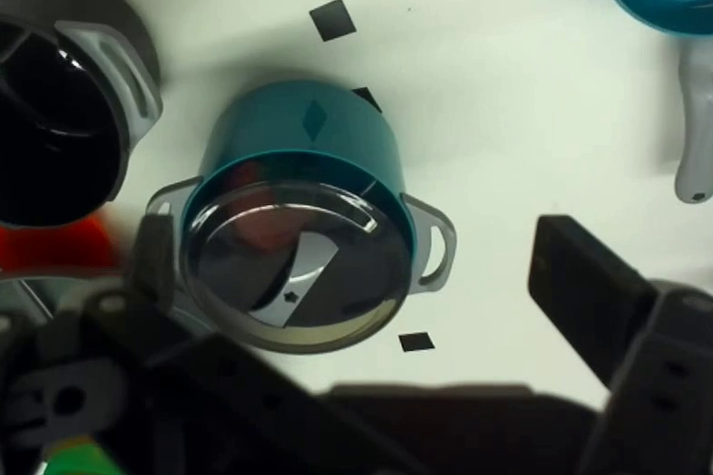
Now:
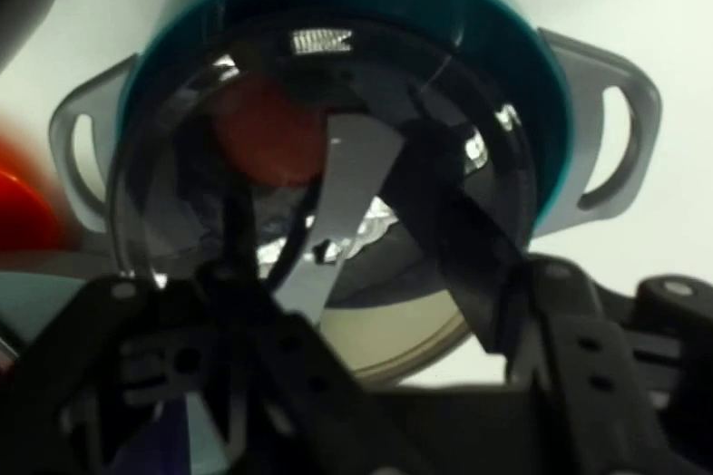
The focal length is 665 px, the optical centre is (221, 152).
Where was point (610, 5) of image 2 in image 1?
[465, 164]
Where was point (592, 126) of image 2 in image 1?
[425, 244]
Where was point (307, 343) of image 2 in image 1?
on the gripper
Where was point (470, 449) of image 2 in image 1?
on the gripper
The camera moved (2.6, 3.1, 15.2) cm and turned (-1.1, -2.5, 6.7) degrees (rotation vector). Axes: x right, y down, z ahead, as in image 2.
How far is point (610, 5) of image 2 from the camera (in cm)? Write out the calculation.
Same point in image 1: (465, 164)
Lens distortion: small
With the camera's turn undone = (465, 164) rotated by (1.1, 2.5, -6.7) degrees = (497, 121)
Parallax in y = 121 - 5 = 116 px
Pixels from centre = 121 - 152 = -31 px
Depth = (focal length * move down - pixels from centre * move ahead) / parallax = (665 * 3.1 - (-31) * 15.2) / 116 = (2061.5 - (-471.2)) / 116 = 2532.7 / 116 = 21.8 cm
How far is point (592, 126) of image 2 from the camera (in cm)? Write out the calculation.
Same point in image 1: (425, 244)
Lens distortion: small
With the camera's turn undone = (425, 244) rotated by (1.1, 2.5, -6.7) degrees = (465, 206)
Parallax in x = 465 - 592 = -127 px
Pixels from centre = 465 - 221 = 244 px
Depth = (focal length * move right - pixels from centre * move ahead) / parallax = (665 * 2.6 - 244 * 15.2) / (-127) = (1729 - 3708.8) / (-127) = -1979.8 / (-127) = 15.6 cm
